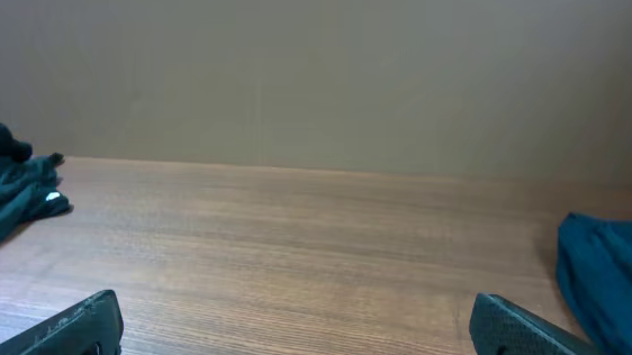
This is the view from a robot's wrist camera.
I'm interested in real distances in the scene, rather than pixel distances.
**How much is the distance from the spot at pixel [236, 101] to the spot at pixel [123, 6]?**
23.6 centimetres

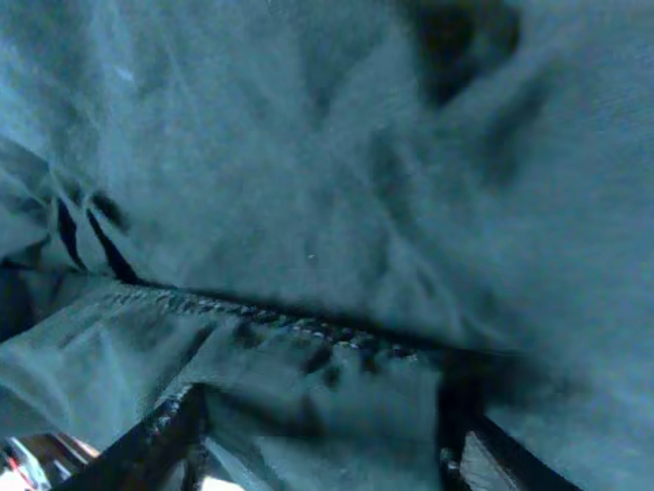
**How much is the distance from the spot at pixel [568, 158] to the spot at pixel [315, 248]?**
6.4 centimetres

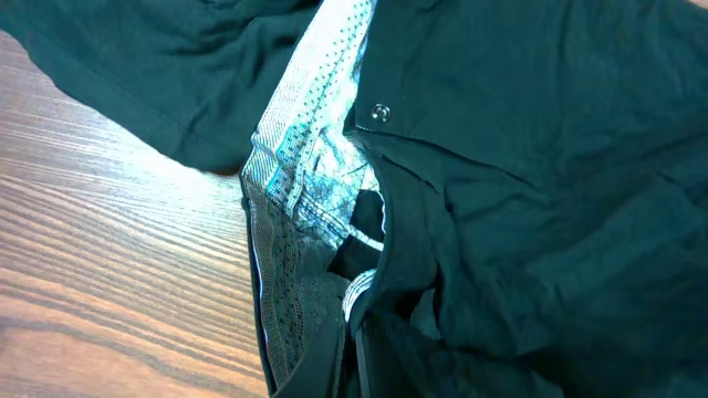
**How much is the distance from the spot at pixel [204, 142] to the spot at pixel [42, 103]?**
14.6 centimetres

